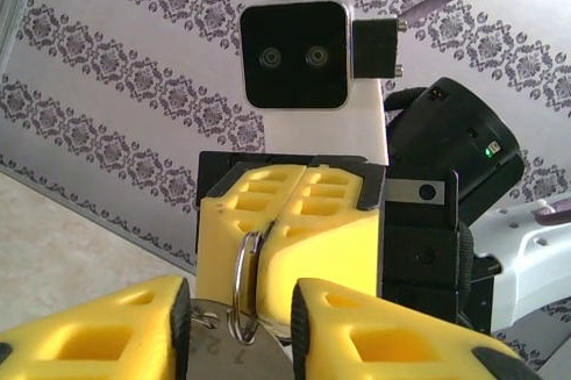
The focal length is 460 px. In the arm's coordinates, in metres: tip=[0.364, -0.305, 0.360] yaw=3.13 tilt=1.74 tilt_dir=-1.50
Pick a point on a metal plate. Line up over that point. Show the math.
Metal plate: pixel (230, 374)
Going straight down, the gripper lands at: (207, 359)
Offset right in the picture ~ 0.005 m
Offset up in the picture ~ -0.001 m
Picture right, in the arm's axes = (cos(yaw), sin(yaw)) = (cos(3.13), sin(3.13)) = (-1.000, 0.012)
Picture up, in the arm's axes = (-sin(yaw), cos(yaw)) = (-0.012, -1.000)
Move = offset right * picture right + offset up * picture up = 0.005 * (-1.000, 0.012) + (-0.001) * (-0.012, -1.000) = (-0.005, 0.001) m
Target = tip + move = (0.364, -0.305) + (-0.005, 0.001) = (0.359, -0.304) m
Distance to move = sqrt((-0.005)**2 + 0.001**2) = 0.005 m
Lined up already (within 0.02 m)? 0.005 < 0.02, so yes
